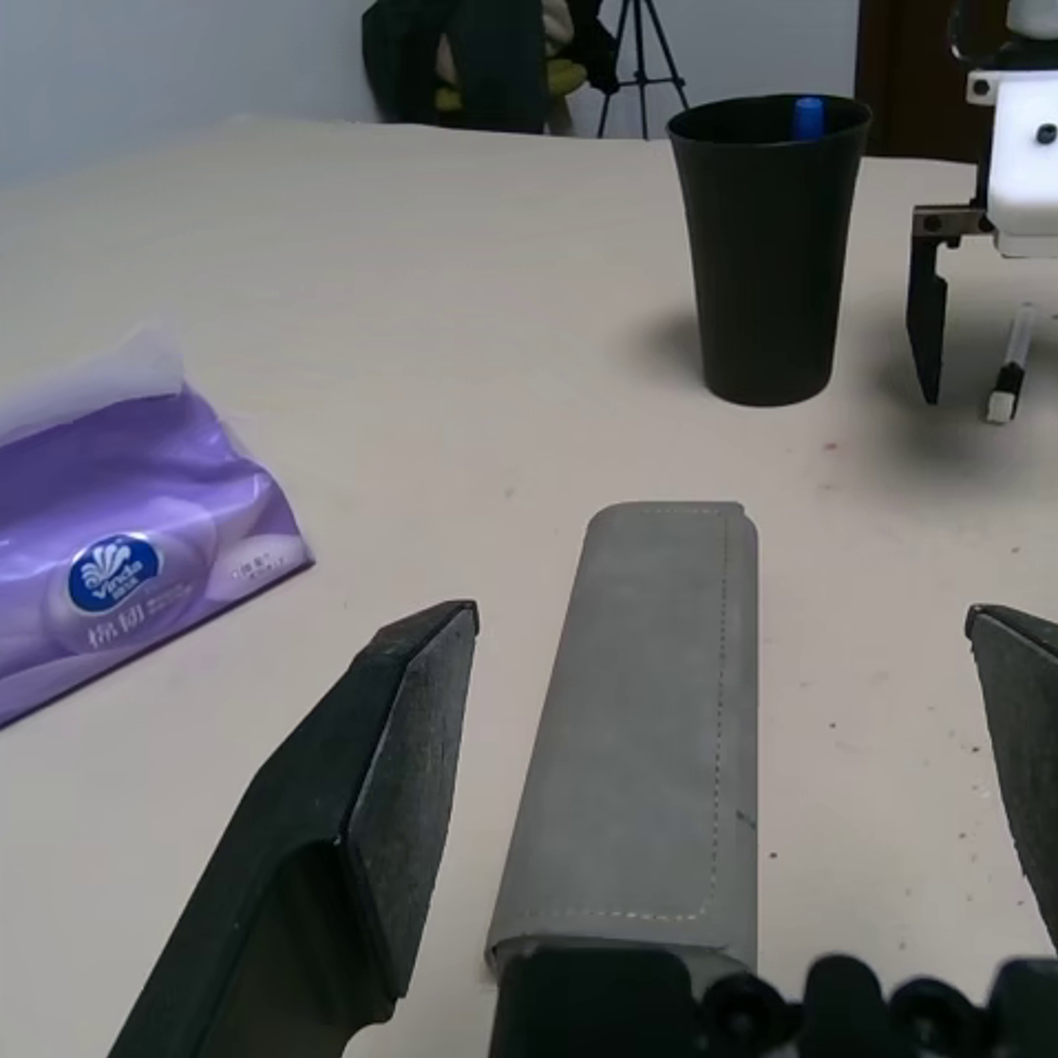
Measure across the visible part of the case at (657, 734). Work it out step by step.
Actual span ≈ 5.6 cm
Endpoints: (537, 733), (756, 735)
Apparent span = √((756 - 537)² + (735 - 733)²) = 219 px
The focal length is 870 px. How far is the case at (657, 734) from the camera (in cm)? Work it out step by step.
Depth = focal length · actual span / apparent span = 870 · 5.6 / 219 = 22.2 cm
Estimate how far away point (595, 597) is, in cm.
25.8
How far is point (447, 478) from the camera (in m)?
0.363
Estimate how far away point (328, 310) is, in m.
0.519
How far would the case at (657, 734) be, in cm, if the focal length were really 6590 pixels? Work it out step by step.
Depth = focal length · actual span / apparent span = 6590 · 5.6 / 219 = 168.5 cm
